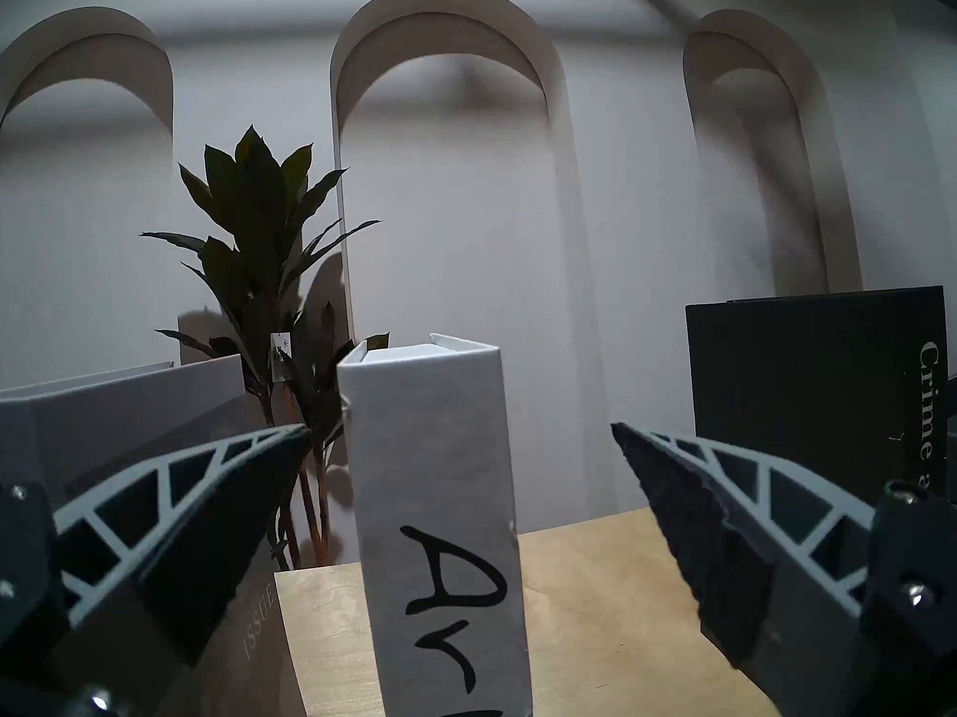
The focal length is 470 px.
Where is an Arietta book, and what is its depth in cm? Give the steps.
Pixel: (446, 493)
Edge pixels: (362, 568), (520, 553)
Size in the image = √((520 − 362)² + (568 − 553)²) = 159 px
Real size ≈ 3.9 cm
Distance from the camera = focal length × real size ÷ size in the image = 470 × 3.9 ÷ 159 = 11.5 cm
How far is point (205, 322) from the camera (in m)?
1.311
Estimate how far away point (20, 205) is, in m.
1.364
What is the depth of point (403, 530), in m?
0.109
